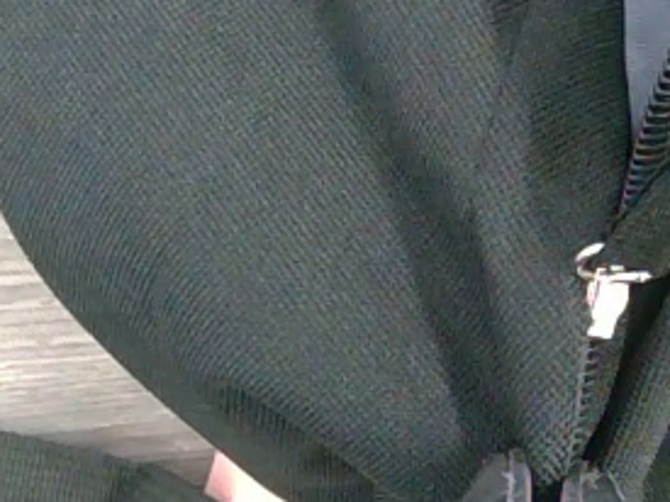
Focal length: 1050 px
How long would a straight line from the spot at 183,298 to the spot at 296,32 be? (in millimeters) Answer in JSON. Answer: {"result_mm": 44}
How far into the scene is the spot at 79,123, counting from the camera? (in millimeters) Answer in JSON. Answer: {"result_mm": 175}
I'd like to know the distance between the spot at 235,76 and the spot at 13,69. (in millimeters) Answer in JSON. Answer: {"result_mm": 35}
Depth estimate for the spot at 13,69, please. (in millimeters) Answer in JSON. Answer: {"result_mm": 179}
what is distance of the spot at 425,84 to the camera
(in millimeters) Answer in JSON. Answer: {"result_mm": 158}
How far is the spot at 425,84 from the spot at 205,62? (in millimeters) Answer in JSON. Answer: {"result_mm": 35}
camera to the spot at 235,76 distance pls
(in millimeters) Answer in JSON. Answer: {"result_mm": 171}
